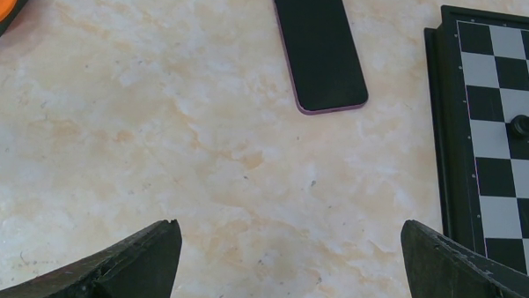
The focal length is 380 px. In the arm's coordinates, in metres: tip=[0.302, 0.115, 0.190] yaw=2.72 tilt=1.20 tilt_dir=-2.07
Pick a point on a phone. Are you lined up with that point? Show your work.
Phone: at (329, 85)
Going straight down, the gripper lands at: (252, 268)
Gap right in the picture ≈ 0.067 m
Gap up in the picture ≈ 0.169 m
Picture right, in the arm's axes = (cos(yaw), sin(yaw)) = (cos(2.72), sin(2.72)) = (-0.912, 0.409)
Picture up, in the arm's axes = (-sin(yaw), cos(yaw)) = (-0.409, -0.912)
Move = gap right × picture right + gap up × picture up = 0.067 × (-0.912, 0.409) + 0.169 × (-0.409, -0.912) = (-0.130, -0.127) m
Target = tip + move = (0.302, 0.115) + (-0.130, -0.127) = (0.172, -0.012) m
Distance to move = √((-0.130)² + (-0.127)²) = 0.182 m
Lined up (within 0.02 m)? 0.182 ≥ 0.02, so no
